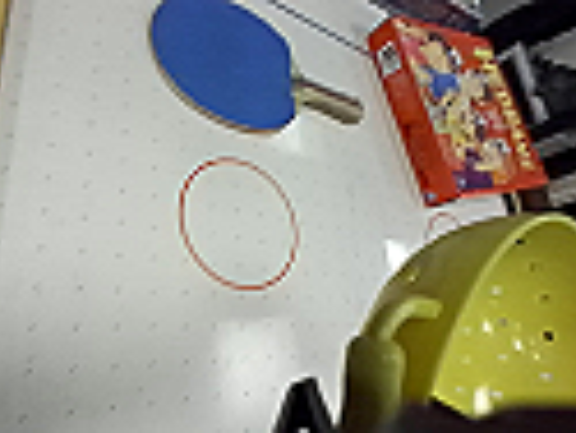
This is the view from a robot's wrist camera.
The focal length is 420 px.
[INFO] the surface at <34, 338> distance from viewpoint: 25.8 cm
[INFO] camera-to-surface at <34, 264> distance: 27.0 cm
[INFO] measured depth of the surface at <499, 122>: 67.4 cm
